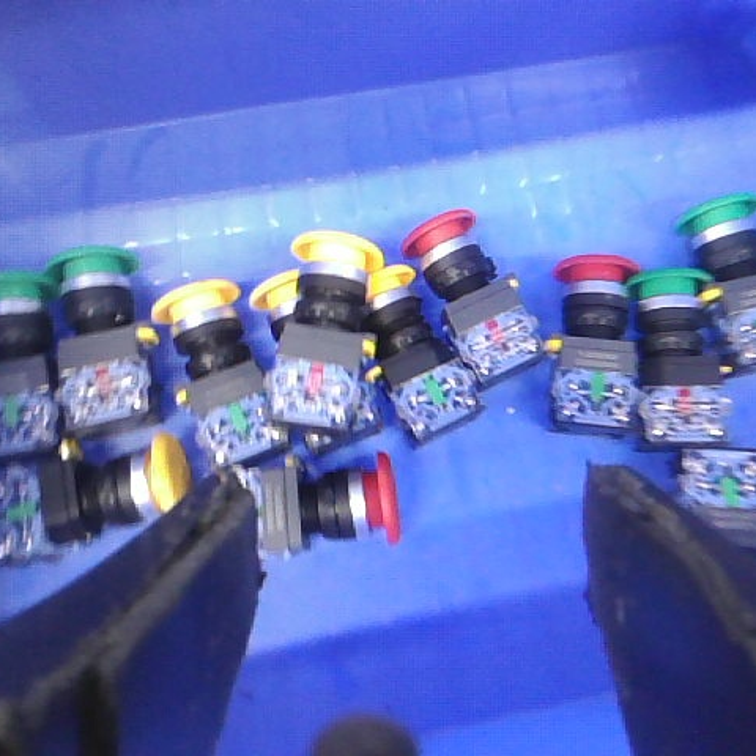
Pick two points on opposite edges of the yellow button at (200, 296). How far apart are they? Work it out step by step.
True span ≈ 3.7 cm
Edges: (152, 313), (235, 285)
Span in pixels = √((235 - 152)² + (313 - 285)²) = 88 px
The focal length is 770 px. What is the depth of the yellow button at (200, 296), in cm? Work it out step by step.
Depth = focal length × true span / span in pixels = 770 × 3.7 / 88 = 32.4 cm
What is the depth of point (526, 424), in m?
0.349
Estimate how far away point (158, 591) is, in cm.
8.3
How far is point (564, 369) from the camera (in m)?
0.327
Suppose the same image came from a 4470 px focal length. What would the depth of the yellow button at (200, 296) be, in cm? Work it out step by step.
Depth = focal length × true span / span in pixels = 4470 × 3.7 / 88 = 187.9 cm
